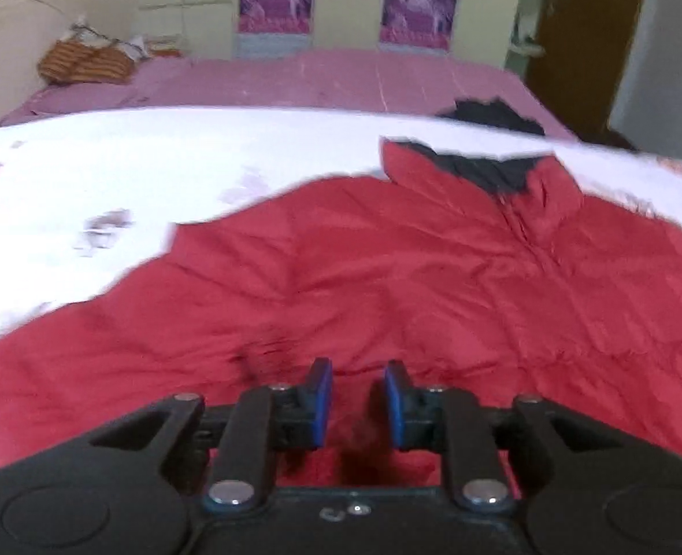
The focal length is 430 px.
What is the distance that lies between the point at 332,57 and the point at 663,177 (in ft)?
4.458

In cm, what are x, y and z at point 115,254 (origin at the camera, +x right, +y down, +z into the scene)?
(-14.8, -1.4, 25.5)

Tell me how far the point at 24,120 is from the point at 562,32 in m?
2.919

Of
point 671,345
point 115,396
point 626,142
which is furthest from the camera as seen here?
point 626,142

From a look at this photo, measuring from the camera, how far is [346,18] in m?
1.882

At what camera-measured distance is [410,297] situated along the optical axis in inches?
8.31

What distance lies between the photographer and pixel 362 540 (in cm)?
5.3

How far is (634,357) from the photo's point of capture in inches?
7.46

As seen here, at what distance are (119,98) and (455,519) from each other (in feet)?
4.847

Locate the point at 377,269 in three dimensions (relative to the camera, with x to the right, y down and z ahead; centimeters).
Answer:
(2.0, -0.4, 23.0)

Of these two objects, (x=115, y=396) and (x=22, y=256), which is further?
(x=22, y=256)

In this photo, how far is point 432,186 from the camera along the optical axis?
290 millimetres

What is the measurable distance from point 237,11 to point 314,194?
207.3 cm

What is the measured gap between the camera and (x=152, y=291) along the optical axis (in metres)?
0.213

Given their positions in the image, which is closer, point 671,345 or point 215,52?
point 671,345

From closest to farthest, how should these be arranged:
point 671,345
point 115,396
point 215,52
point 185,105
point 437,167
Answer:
1. point 115,396
2. point 671,345
3. point 437,167
4. point 185,105
5. point 215,52

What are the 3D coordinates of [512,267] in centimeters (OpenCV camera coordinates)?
(10.4, -0.6, 24.7)

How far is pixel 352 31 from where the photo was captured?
1929mm

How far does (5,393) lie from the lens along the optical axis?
0.156 metres

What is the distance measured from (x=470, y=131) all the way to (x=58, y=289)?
42.1 cm

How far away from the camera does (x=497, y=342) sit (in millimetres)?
189

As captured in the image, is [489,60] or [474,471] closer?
[474,471]

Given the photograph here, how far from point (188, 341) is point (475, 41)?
2.311 metres
